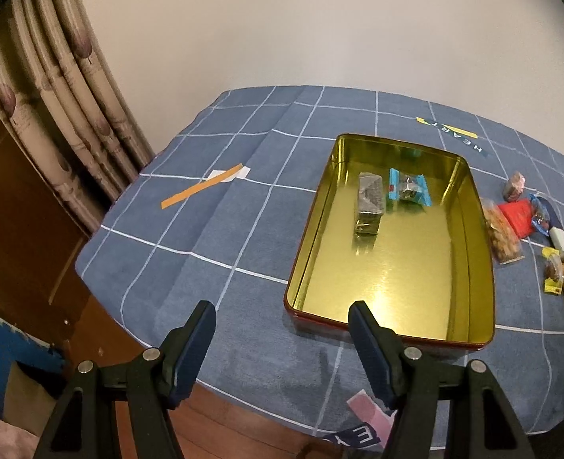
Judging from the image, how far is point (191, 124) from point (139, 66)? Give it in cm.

The Euclidean distance from point (191, 124) to point (139, 66) measures 41.9 centimeters.

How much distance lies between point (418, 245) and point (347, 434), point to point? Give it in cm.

A string stretched from point (418, 245) to point (347, 434) would measure 19.9 centimeters.

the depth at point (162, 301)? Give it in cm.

In this image, the depth of point (162, 301) is roughly 24.1 centimeters.

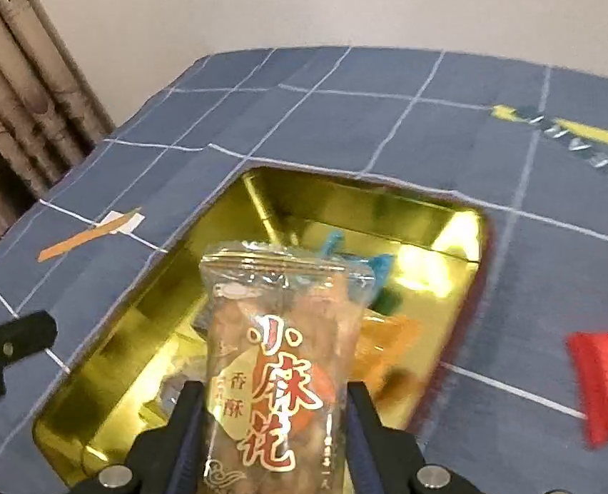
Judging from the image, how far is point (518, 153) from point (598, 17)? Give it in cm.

The Euclidean distance from point (518, 153) to point (598, 17) measures 19.8 centimeters.

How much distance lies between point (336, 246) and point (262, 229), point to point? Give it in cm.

A string stretched from point (336, 246) to point (262, 229) would measure 7.7 centimeters.

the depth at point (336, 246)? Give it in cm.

In this image, the depth of point (336, 246) is roughly 27.3 centimeters.

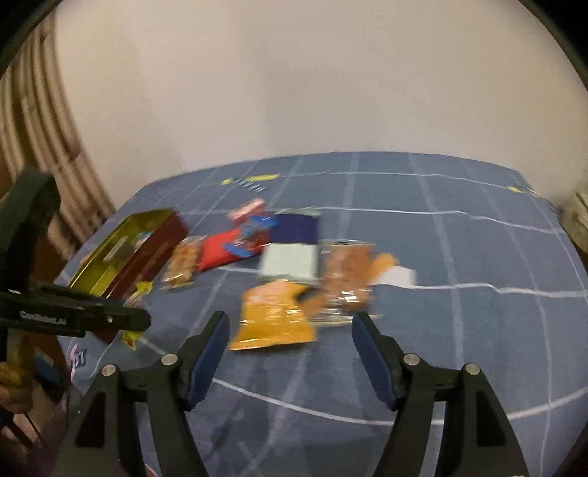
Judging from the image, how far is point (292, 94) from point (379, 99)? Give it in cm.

The Euclidean distance from point (292, 94) to point (379, 99) measures 18.7 centimeters.

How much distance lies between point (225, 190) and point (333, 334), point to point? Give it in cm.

A string stretched from point (225, 190) to point (333, 334) would measure 38.3 centimeters.

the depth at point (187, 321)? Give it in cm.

In this image, the depth of point (187, 321) is roughly 21.9 centimeters.

